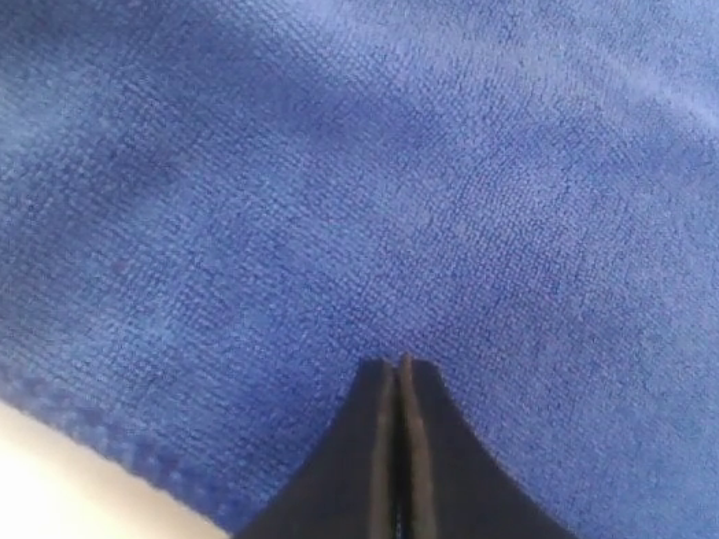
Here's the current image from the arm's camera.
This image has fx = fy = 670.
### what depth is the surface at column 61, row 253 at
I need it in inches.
4.4

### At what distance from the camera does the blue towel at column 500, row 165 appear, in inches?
5.6

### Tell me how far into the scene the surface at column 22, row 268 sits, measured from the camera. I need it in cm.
11.0

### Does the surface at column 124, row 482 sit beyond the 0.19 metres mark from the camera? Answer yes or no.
No.

